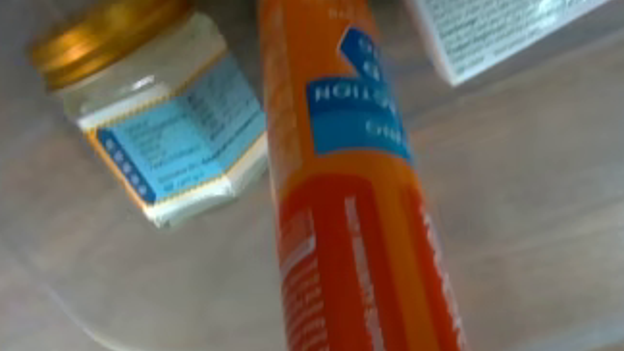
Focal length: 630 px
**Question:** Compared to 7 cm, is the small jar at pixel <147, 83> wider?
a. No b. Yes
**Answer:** a. No

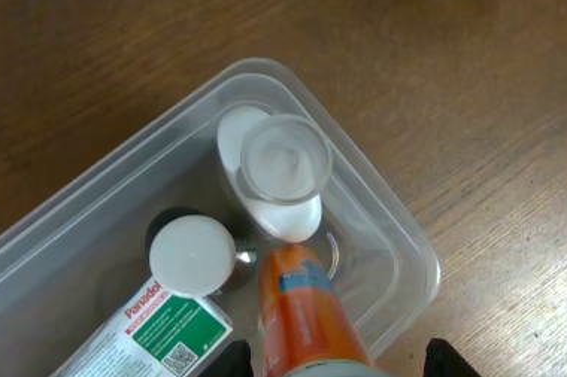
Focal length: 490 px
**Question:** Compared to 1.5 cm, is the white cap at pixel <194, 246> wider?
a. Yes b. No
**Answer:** a. Yes

